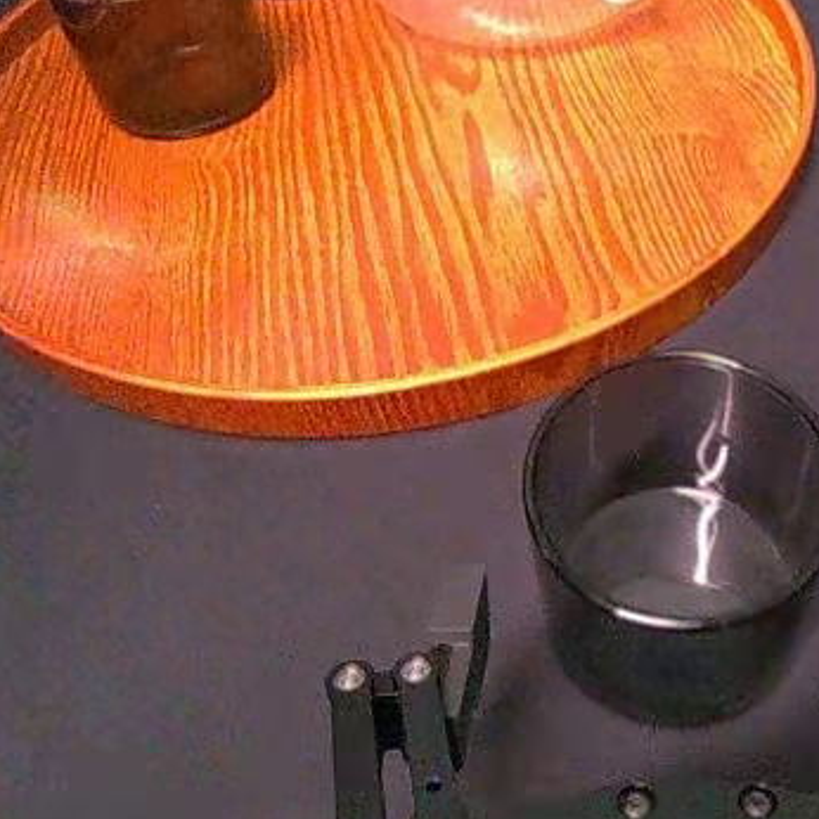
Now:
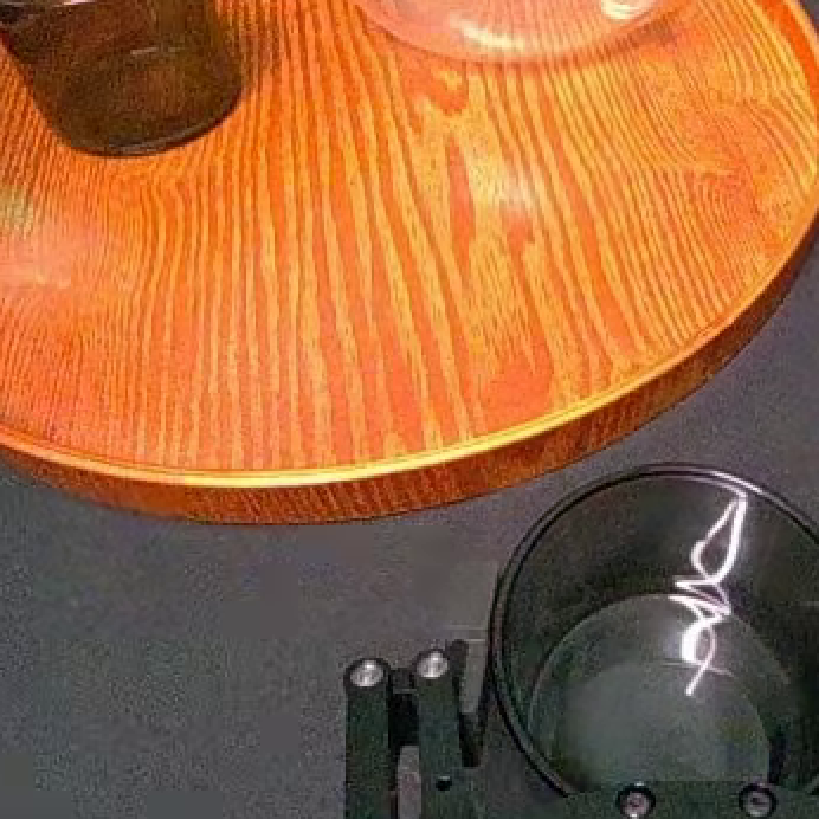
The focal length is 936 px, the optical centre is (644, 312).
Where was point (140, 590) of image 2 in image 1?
[214, 492]
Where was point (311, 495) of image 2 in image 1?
[360, 405]
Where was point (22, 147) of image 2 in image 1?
[83, 134]
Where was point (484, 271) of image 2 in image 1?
[502, 223]
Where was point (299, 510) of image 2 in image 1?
[350, 419]
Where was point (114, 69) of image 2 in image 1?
[166, 63]
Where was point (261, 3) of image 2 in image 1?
[289, 5]
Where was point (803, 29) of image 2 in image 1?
[783, 9]
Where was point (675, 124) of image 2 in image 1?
[669, 95]
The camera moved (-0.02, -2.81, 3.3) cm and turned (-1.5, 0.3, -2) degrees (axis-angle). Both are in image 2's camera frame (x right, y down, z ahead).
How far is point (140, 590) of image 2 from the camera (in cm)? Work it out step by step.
In image 1: (214, 492)
Lens distortion: small
Without the rotation = (214, 492) rotated by (1.5, -0.3, 2) degrees = (204, 452)
Disparity in y = 452 - 590 = -138 px
Pixels from centre = 452 - 312 = 140 px
Depth = (focal length * move down - pixels from centre * move ahead) / disparity = (936 * (-2.81) - 140 * 3.3) / (-138) = (-2630.16 - 462) / (-138) = -3092.16 / (-138) = 22.4 cm
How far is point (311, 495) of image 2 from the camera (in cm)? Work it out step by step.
In image 1: (360, 405)
Lens distortion: small
Without the rotation = (360, 405) rotated by (1.5, -0.3, 2) degrees = (353, 370)
Disparity in y = 370 - 495 = -125 px
Pixels from centre = 370 - 312 = 58 px
Depth = (focal length * move down - pixels from centre * move ahead) / disparity = (936 * (-2.81) - 58 * 3.3) / (-125) = (-2630.16 - 191.4) / (-125) = -2821.56 / (-125) = 22.6 cm
